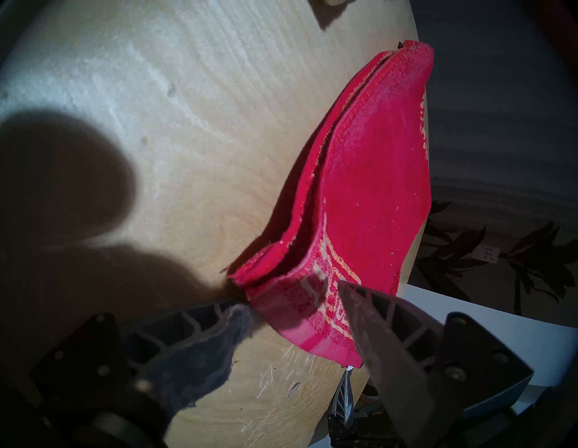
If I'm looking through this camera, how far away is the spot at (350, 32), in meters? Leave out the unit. 0.136
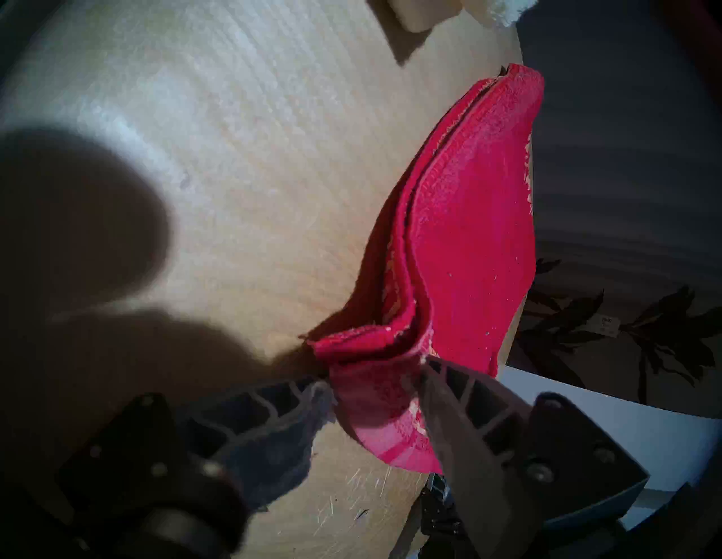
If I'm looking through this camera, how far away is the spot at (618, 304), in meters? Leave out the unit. 1.084
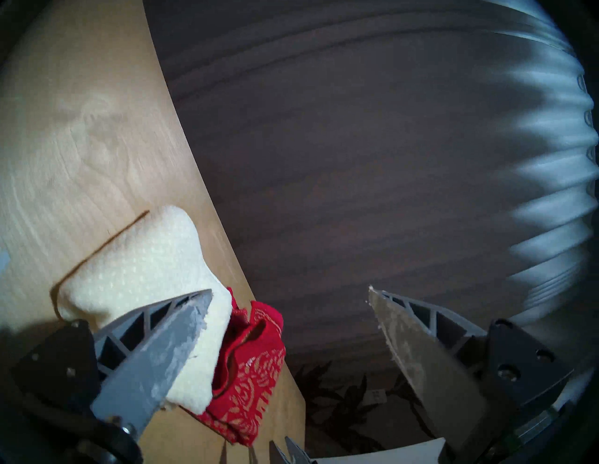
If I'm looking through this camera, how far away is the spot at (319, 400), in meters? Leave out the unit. 1.158
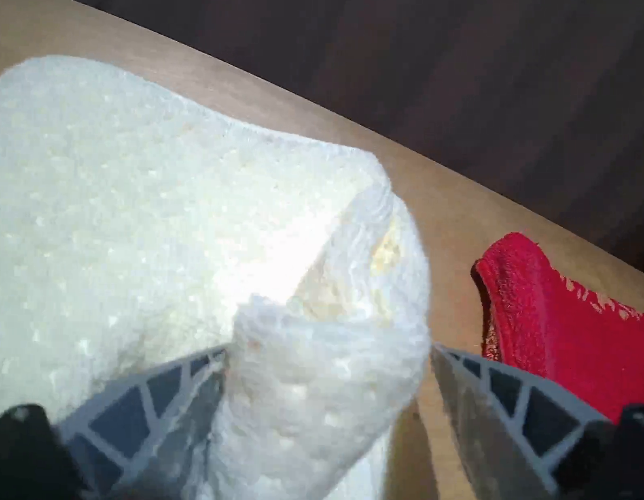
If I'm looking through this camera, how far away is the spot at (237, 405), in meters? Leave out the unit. 0.098
